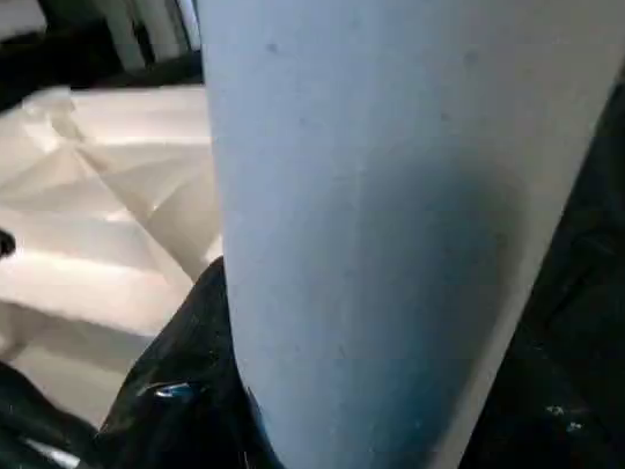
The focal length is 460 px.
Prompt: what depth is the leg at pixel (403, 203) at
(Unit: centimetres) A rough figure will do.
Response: 5 centimetres

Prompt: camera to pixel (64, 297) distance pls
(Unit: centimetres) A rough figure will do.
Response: 26 centimetres

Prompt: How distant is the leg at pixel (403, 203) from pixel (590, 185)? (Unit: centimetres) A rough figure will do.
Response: 30 centimetres

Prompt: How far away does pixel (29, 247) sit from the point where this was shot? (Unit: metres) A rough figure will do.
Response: 0.32 metres

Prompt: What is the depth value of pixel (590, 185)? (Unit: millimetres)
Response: 296 millimetres

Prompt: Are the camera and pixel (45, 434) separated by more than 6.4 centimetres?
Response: yes

